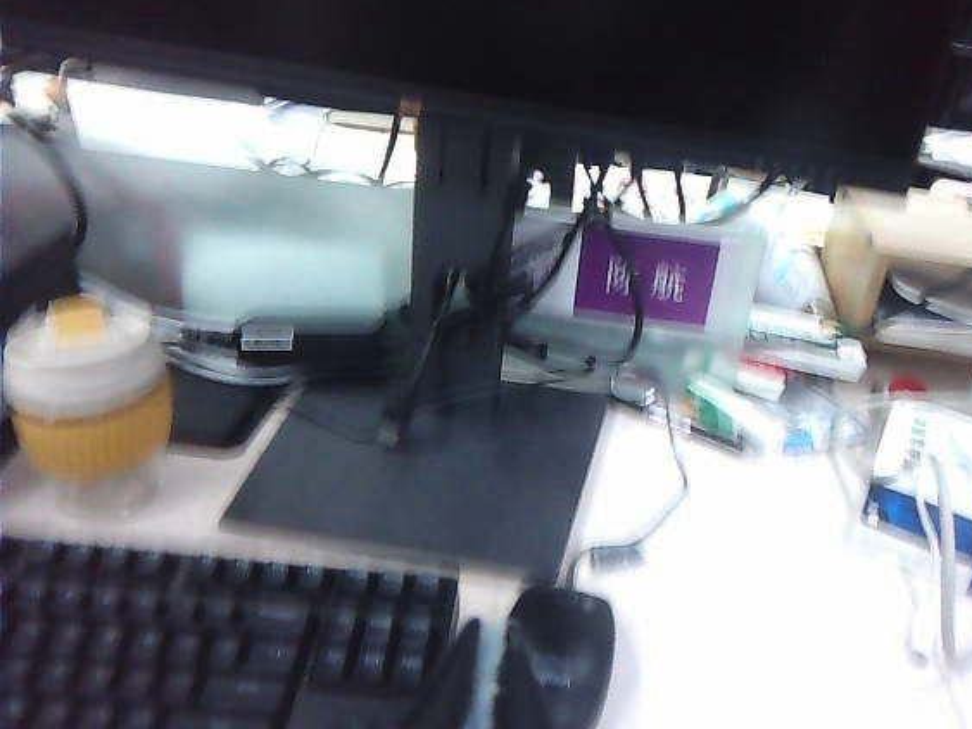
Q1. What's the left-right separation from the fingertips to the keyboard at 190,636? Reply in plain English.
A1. The off-center distance of the keyboard at 190,636 from the gripper centerline is 18.2cm to the left.

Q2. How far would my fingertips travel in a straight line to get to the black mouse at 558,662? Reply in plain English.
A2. The black mouse at 558,662 is located 34.2cm from the end effector's fingertips.

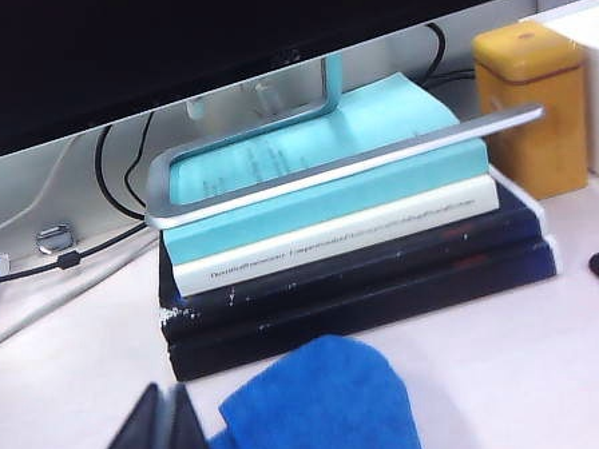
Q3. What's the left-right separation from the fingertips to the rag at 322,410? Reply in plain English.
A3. The off-center distance of the rag at 322,410 from the gripper centerline is 6.6cm to the right.

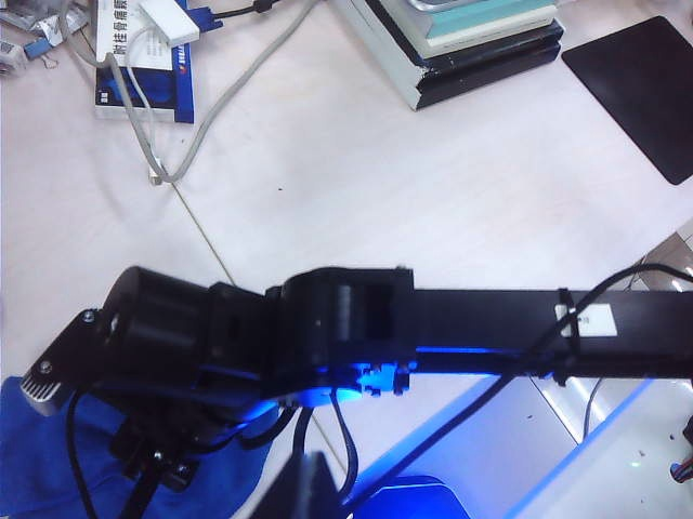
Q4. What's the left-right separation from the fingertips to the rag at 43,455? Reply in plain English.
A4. The off-center distance of the rag at 43,455 from the gripper centerline is 23.0cm to the left.

